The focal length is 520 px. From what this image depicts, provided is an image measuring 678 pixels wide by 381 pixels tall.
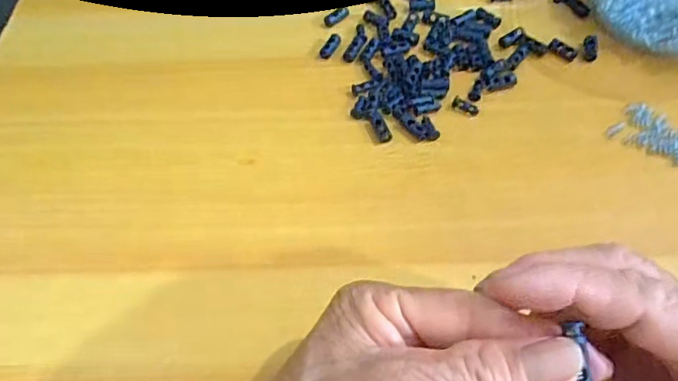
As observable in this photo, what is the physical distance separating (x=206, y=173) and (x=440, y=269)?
14.2 centimetres

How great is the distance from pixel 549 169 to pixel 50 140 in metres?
0.293

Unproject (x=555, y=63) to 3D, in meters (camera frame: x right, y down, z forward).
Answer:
(0.139, -0.081, 0.336)

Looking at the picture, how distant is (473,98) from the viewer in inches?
12.66

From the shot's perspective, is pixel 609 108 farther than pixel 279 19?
No

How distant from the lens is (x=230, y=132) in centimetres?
31.7

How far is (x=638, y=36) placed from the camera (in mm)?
330

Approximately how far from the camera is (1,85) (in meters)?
0.339

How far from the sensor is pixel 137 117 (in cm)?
32.4

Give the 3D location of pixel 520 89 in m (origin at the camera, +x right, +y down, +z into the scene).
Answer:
(0.113, -0.063, 0.325)

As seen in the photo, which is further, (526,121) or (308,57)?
(308,57)

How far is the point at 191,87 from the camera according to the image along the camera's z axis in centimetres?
33.7

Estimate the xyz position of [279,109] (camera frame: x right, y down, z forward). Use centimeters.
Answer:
(-3.7, -5.1, 32.7)

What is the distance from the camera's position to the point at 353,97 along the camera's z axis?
325 millimetres

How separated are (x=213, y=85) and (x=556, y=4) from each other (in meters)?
0.244

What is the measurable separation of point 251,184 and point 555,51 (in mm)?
214

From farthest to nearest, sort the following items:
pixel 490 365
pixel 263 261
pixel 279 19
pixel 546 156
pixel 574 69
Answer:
pixel 279 19
pixel 574 69
pixel 546 156
pixel 263 261
pixel 490 365

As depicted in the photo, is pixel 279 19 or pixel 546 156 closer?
pixel 546 156

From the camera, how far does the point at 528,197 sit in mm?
282

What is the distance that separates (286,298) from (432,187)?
0.322 ft

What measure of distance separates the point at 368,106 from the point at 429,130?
0.040 metres

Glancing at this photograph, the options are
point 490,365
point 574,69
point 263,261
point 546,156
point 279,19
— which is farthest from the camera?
point 279,19

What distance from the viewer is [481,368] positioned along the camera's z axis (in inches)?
6.20
